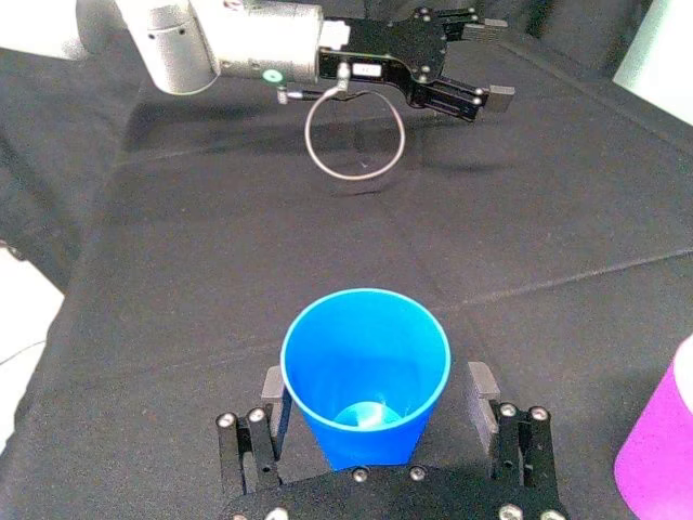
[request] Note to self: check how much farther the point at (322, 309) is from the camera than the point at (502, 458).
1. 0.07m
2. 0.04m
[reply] 2.
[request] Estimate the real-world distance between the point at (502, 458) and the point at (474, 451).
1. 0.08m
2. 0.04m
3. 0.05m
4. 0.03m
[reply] 1.
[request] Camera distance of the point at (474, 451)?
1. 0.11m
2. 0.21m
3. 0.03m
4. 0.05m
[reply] 2.
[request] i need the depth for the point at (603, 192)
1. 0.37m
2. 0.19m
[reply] 1.
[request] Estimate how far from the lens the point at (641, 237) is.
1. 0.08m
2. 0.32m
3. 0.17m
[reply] 2.
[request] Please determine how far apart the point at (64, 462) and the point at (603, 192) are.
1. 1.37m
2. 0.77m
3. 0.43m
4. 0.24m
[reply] 3.
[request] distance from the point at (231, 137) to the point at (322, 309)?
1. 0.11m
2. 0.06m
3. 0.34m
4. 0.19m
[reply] 3.
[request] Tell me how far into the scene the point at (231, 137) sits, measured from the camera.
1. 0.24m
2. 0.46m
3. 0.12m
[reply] 2.
